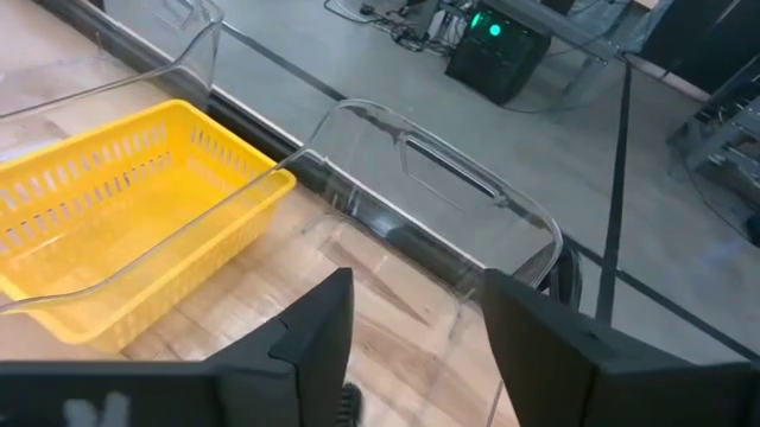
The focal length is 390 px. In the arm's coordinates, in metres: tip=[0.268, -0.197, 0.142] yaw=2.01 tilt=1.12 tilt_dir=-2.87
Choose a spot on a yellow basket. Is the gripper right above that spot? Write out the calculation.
Yellow basket: at (120, 224)
Going straight down, the gripper lands at: (311, 419)
Error right in the image ≈ -0.142 m
Error up in the image ≈ 0.107 m
Image right, in the arm's axes = (cos(yaw), sin(yaw)) = (cos(2.01), sin(2.01)) = (-0.425, 0.905)
Image up, in the arm's axes = (-sin(yaw), cos(yaw)) = (-0.905, -0.425)
Move = error right × image right + error up × image up = -0.142 × (-0.425, 0.905) + 0.107 × (-0.905, -0.425) = (-0.036, -0.174) m
New position = tip + move = (0.268, -0.197) + (-0.036, -0.174) = (0.232, -0.371) m
Distance to move = √((-0.036)² + (-0.174)²) = 0.178 m
Lined up (within 0.02 m)? 0.178 ≥ 0.02, so no
